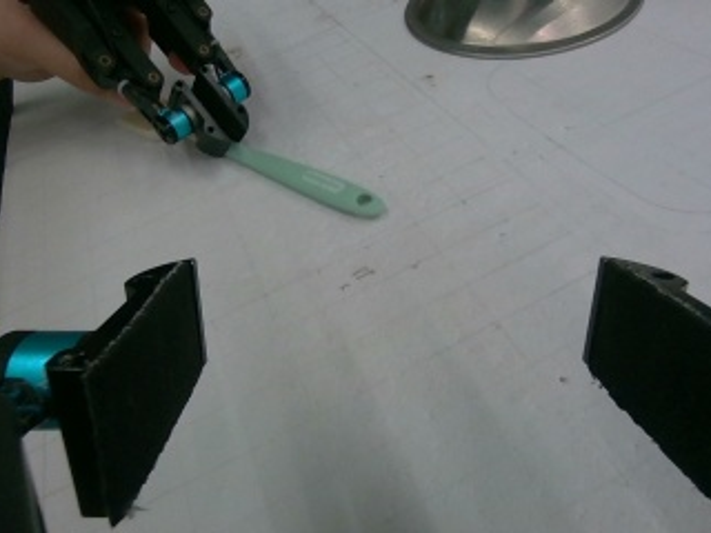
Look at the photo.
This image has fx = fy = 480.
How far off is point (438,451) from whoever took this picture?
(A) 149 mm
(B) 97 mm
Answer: (A)
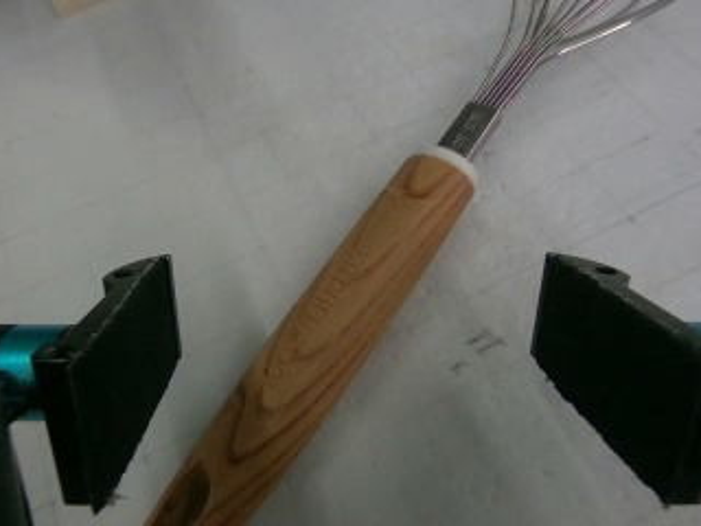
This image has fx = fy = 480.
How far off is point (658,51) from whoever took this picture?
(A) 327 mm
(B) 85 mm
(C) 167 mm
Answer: (C)
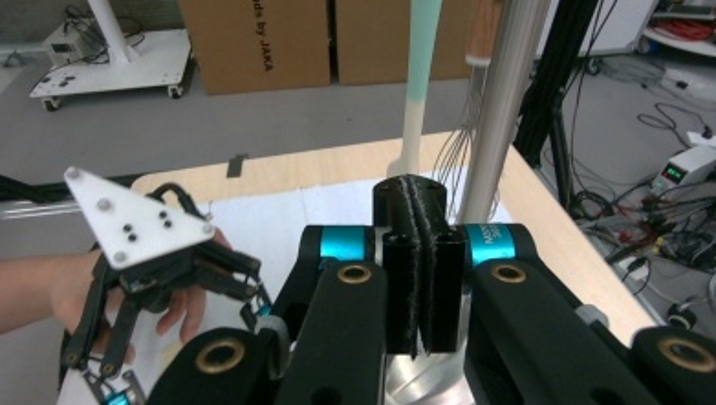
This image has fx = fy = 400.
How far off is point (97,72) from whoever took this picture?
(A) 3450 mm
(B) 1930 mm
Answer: (B)
